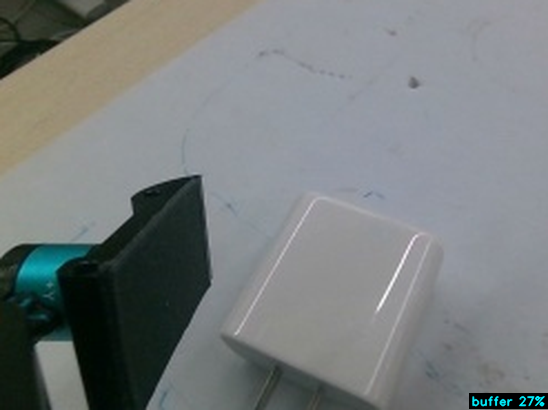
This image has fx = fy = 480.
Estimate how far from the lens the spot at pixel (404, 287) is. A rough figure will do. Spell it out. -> Five inches
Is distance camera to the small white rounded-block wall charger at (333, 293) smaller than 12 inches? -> Yes
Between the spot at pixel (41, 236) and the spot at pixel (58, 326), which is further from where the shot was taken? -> The spot at pixel (41, 236)
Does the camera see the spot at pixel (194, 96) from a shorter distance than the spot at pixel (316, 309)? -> No
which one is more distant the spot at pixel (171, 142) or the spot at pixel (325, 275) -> The spot at pixel (171, 142)
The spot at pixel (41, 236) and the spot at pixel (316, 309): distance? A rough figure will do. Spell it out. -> Four inches
